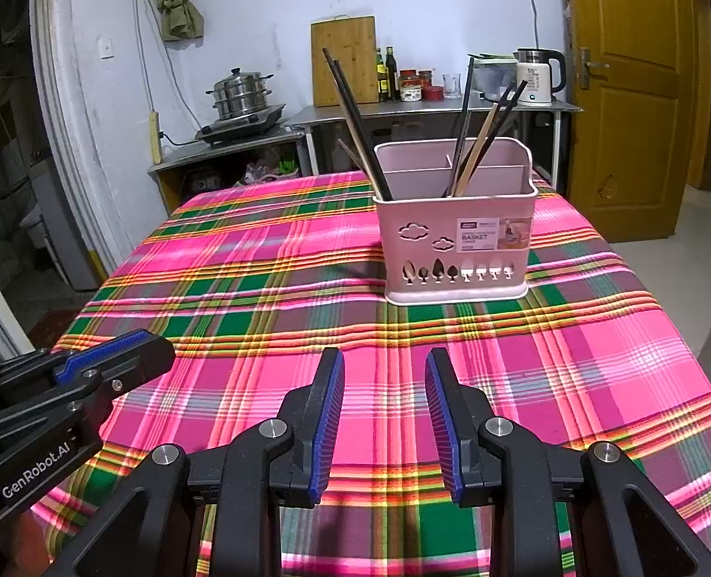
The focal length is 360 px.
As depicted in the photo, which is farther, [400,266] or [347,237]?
[347,237]

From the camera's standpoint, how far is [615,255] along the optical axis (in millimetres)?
356

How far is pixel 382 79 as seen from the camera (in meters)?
1.500

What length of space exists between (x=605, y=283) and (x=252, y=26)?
188.4cm

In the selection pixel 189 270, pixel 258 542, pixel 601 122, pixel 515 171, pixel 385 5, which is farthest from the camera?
pixel 385 5

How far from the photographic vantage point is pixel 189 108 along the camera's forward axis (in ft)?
5.280

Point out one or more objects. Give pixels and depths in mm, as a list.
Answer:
- pink basket (458, 234): 311 mm

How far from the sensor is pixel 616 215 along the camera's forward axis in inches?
57.43

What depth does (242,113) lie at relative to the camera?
138.0 cm

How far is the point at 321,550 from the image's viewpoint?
0.181 m

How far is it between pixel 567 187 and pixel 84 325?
5.872 ft

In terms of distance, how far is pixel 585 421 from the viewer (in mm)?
215

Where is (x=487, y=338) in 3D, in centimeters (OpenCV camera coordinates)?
(11.6, 4.6, 30.2)

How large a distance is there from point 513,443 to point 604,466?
0.023 metres

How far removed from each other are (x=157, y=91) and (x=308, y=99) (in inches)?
30.25

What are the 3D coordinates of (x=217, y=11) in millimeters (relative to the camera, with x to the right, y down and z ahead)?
(-747, -1402, 1348)

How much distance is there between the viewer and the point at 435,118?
1.546 meters

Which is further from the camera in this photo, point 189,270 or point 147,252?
point 147,252
